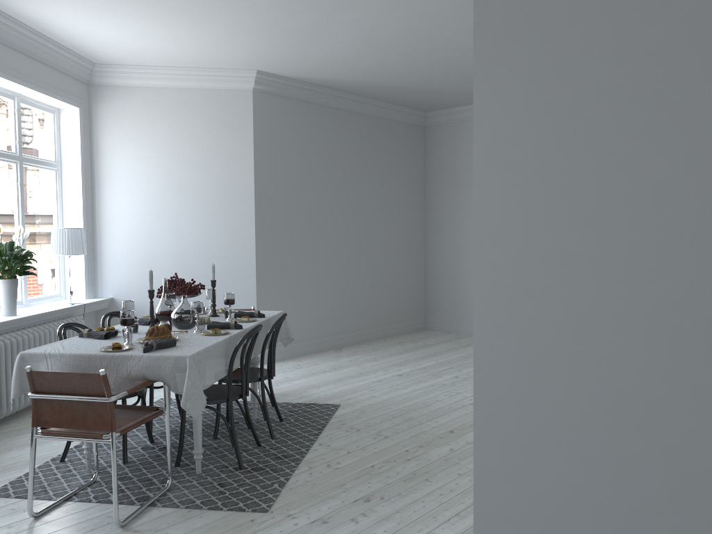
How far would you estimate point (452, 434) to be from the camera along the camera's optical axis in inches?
182

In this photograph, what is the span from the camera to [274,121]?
7274 millimetres

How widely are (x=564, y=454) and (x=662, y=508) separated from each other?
23cm

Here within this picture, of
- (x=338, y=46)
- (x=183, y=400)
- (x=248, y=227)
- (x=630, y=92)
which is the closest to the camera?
(x=630, y=92)

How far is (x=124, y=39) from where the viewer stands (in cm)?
576

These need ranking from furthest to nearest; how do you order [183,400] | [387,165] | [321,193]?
1. [387,165]
2. [321,193]
3. [183,400]

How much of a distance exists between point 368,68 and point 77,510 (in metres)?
5.23

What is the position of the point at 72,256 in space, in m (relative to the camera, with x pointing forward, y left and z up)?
(6.62, 3.04, 0.11)

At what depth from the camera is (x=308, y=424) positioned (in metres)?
4.88

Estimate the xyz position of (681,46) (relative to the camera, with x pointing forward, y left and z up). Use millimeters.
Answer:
(1251, -659, 446)

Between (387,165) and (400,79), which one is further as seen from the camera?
(387,165)

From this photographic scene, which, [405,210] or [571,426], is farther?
[405,210]

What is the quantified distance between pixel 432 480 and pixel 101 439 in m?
1.91

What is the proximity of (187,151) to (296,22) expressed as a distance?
7.33 ft

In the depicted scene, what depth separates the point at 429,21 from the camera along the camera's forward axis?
538cm

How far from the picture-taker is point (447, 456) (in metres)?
4.16

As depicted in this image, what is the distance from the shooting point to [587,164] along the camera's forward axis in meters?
1.39

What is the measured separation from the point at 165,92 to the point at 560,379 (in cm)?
637

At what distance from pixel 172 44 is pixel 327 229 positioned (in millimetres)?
2998

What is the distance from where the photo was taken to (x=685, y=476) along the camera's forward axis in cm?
128

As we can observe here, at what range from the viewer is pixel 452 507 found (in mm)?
3383

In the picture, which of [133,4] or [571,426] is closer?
[571,426]

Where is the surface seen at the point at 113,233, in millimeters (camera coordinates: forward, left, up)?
(6808, 2675, 365)
